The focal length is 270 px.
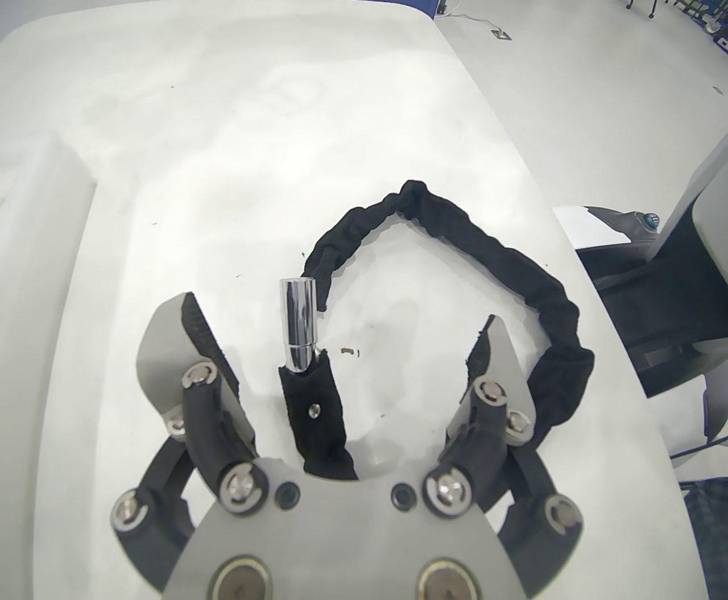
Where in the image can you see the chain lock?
[483, 251]

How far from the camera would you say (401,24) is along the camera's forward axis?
358mm

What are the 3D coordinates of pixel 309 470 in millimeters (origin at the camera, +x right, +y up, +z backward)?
(-20, -86, -139)

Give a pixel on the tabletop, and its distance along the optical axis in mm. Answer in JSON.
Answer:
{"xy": [227, 142], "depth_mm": 235}

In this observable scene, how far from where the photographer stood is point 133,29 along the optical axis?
301 millimetres

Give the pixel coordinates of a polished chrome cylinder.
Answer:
(298, 317)

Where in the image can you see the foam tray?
(44,186)

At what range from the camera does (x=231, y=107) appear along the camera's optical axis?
254mm

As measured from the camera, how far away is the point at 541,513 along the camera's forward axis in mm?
61

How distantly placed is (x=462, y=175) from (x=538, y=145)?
1.502 metres

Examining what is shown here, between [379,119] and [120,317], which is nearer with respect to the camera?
[120,317]

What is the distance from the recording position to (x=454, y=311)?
0.633ft

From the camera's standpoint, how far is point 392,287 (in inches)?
7.68

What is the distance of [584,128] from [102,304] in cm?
218.0

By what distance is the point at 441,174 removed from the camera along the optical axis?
0.246 m

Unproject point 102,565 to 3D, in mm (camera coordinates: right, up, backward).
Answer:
(-121, -128, -116)

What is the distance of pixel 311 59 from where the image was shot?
11.81 inches

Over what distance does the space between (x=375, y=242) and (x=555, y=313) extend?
5.25 inches

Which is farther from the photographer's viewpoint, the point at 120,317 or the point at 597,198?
the point at 597,198

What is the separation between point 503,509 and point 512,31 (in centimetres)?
293.2

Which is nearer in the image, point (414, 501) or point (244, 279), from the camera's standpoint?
point (414, 501)
